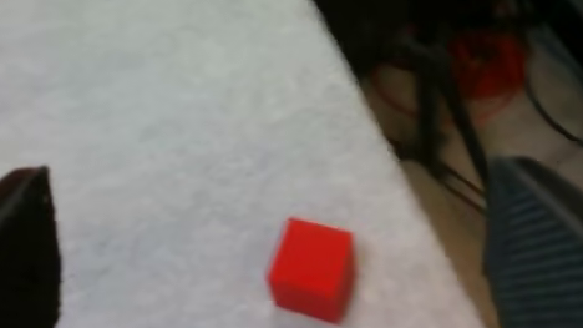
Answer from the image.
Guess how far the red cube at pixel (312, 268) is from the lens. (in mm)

415 mm

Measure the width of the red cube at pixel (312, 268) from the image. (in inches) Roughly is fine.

2 in

